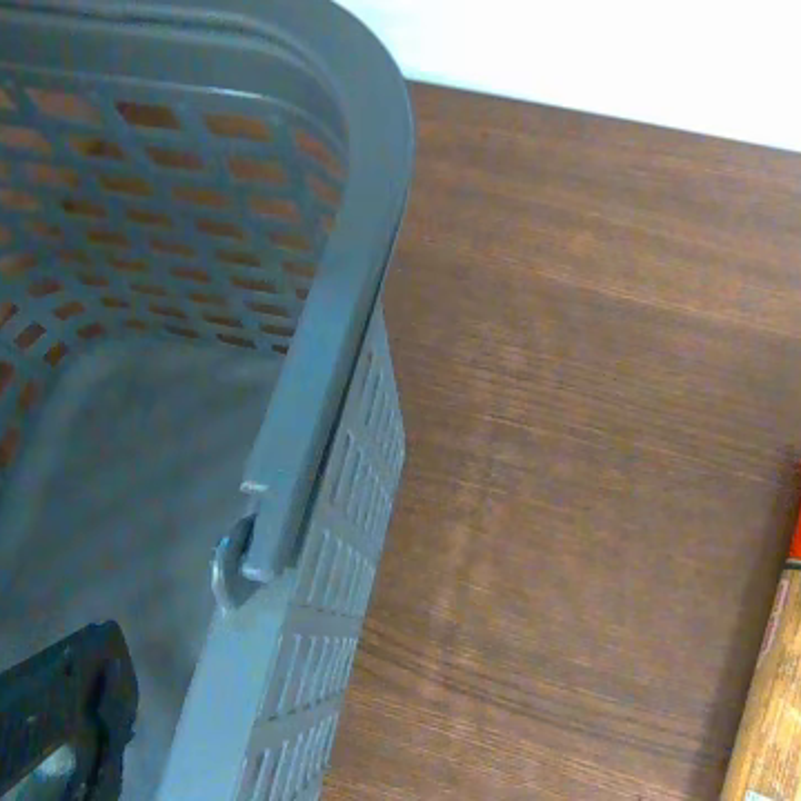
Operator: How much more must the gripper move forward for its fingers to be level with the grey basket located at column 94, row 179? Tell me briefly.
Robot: About 25.6cm along the axis.
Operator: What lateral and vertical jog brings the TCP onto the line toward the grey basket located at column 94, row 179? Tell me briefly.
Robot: Correction is 17.7cm to the left and 2.1cm up.
